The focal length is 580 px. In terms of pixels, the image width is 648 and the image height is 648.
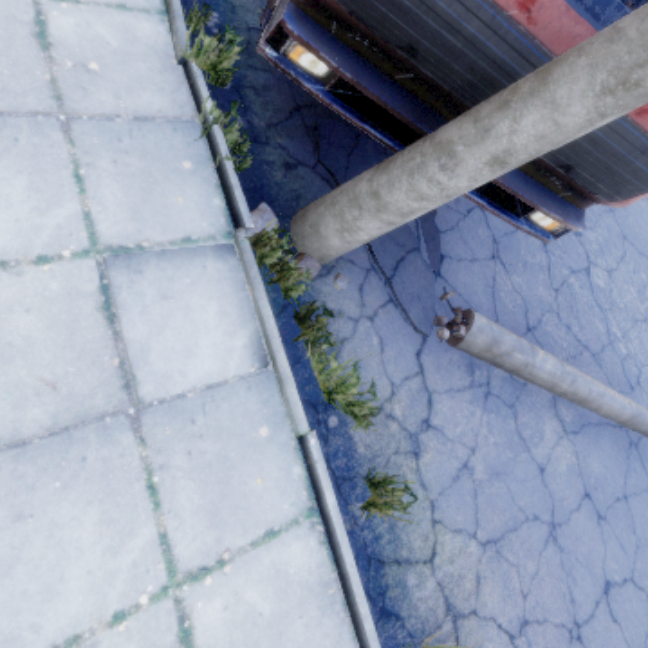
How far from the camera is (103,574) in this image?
3.40m

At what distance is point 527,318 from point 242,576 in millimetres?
3745

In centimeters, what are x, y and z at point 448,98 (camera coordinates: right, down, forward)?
(85, -154, 368)

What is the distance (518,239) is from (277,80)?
321cm

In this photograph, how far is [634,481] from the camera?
6177mm

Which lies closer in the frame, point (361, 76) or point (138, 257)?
point (361, 76)

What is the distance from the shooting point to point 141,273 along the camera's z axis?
12.6ft

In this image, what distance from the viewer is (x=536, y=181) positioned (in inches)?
170

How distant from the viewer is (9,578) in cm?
318

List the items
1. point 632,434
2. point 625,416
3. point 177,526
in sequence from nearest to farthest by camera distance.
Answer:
point 177,526 → point 625,416 → point 632,434

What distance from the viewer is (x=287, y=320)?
4401mm

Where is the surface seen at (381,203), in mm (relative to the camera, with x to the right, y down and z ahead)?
(390, -819, 3736)

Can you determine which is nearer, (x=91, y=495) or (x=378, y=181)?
(x=91, y=495)

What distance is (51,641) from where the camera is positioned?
322cm

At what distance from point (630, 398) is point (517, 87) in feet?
16.3

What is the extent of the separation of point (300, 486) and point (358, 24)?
3.02 metres

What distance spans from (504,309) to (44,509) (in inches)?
168

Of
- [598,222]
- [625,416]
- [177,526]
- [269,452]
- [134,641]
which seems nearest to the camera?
[134,641]

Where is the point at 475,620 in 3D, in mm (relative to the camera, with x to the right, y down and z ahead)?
(1140, 2117, 4615)

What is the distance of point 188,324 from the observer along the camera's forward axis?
394cm

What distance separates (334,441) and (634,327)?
15.7ft

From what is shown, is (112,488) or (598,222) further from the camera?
(598,222)

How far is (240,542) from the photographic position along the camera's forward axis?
151 inches
